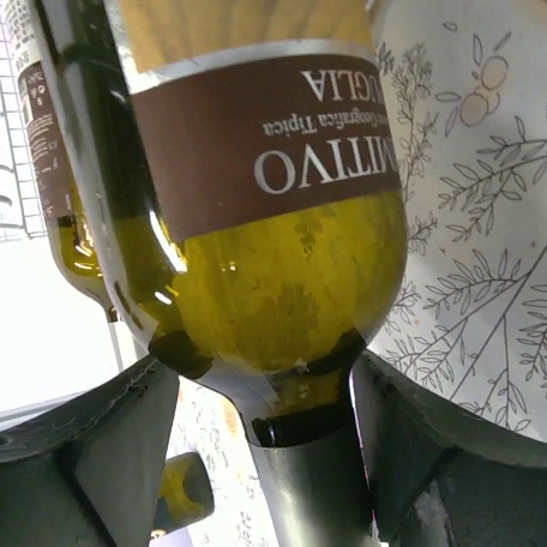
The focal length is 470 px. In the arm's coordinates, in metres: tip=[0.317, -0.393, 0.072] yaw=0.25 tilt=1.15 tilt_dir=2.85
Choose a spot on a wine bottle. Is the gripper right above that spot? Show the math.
Wine bottle: pixel (251, 245)
Going straight down, the gripper lands at: (404, 319)
Error right in the picture: about 0.039 m, ignoring height (the point only appears left of the landing spot because of the viewpoint)
Error up in the picture: about 0.048 m
Picture right, in the arm's axes = (cos(yaw), sin(yaw)) = (cos(0.25), sin(0.25)) = (0.969, 0.247)
Picture up, in the arm's axes = (-sin(yaw), cos(yaw)) = (-0.247, 0.969)
Move = error right * picture right + error up * picture up = 0.039 * (0.969, 0.247) + 0.048 * (-0.247, 0.969) = (0.026, 0.056) m
New position = tip + move = (0.317, -0.393) + (0.026, 0.056) = (0.343, -0.337) m
Distance to move = sqrt(0.026^2 + 0.056^2) = 0.062 m
Lined up (within 0.02 m)? 0.062 >= 0.02, so no
